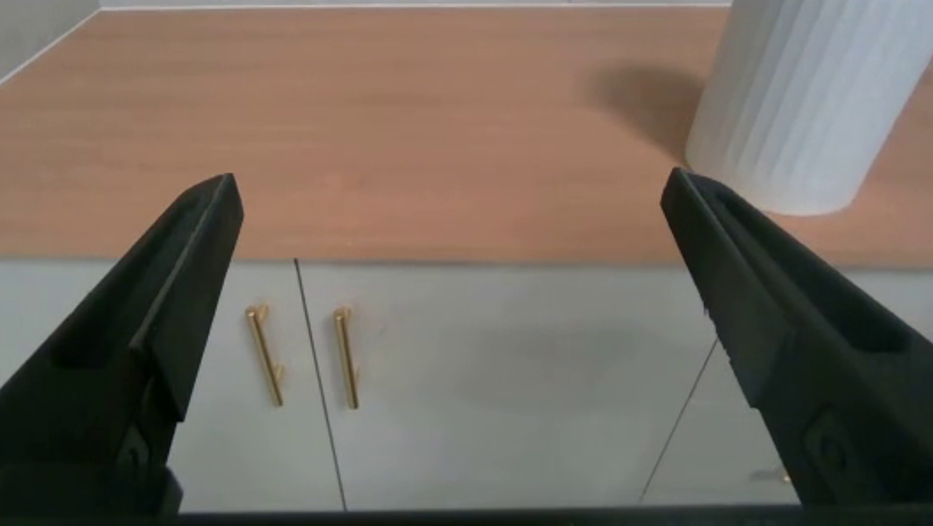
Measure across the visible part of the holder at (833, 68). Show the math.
Physical size ≈ 14.6 cm
Edge pixels: (731, 13), (903, 105)
Size in the image = sqrt((903 - 731)^2 + (105 - 13)^2) = 195 px
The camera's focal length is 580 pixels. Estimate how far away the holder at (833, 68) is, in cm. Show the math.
Distance from the camera = focal length * physical size / size in the image = 580 * 14.6 / 195 = 43.4 cm
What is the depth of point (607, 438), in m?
0.694
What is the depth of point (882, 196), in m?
0.528
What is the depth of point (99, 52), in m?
0.823
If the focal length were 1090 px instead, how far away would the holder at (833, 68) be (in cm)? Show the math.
Distance from the camera = focal length * physical size / size in the image = 1090 * 14.6 / 195 = 81.6 cm
